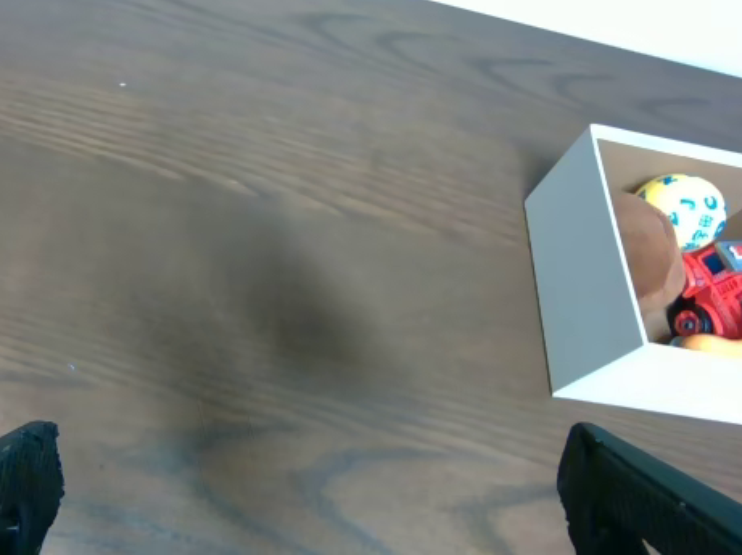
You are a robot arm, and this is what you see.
- Is the box at (615, 369) within a radius of 600 mm around the gripper fingertips?
[1] Yes [2] No
- 1
- How far away from the viewer does the plush at (647, 242) sit?
[1] 183 mm [2] 761 mm [3] 373 mm
- 3
- Before grasping the plush at (647, 242), should you move the gripper right?
[1] Yes [2] No
- 1
